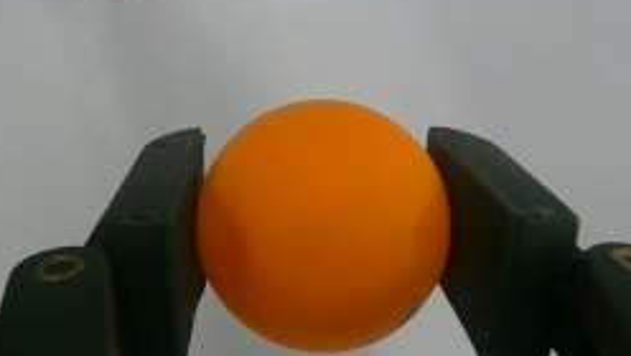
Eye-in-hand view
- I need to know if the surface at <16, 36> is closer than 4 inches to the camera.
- No
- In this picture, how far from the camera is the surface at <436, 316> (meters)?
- 0.225 meters
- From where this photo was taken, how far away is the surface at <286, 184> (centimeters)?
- 8.9 centimeters
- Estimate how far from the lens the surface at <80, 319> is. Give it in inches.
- 2.5 inches
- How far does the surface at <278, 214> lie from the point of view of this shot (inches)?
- 3.4 inches
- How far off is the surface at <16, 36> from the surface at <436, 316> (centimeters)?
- 22.4 centimeters
